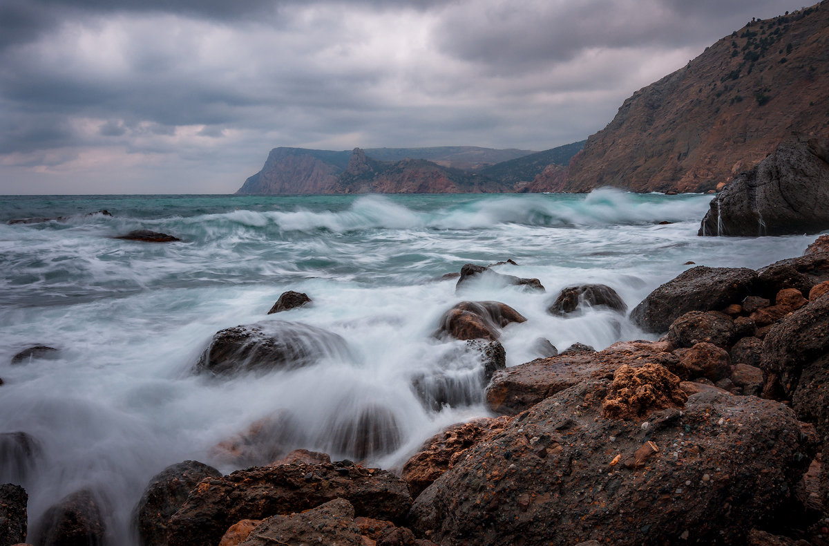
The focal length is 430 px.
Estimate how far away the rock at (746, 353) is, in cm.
376.0
